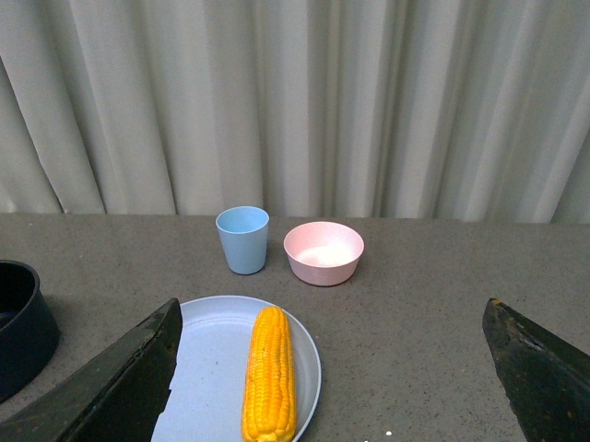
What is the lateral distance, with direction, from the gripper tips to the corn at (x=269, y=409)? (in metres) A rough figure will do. left: 0.03 metres
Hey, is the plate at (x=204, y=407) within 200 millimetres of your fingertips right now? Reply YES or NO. NO
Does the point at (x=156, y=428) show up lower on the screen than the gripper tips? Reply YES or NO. YES
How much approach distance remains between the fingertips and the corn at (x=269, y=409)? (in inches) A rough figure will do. roughly 5 inches
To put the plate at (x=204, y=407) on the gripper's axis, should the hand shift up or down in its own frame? down
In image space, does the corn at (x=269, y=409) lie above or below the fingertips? below
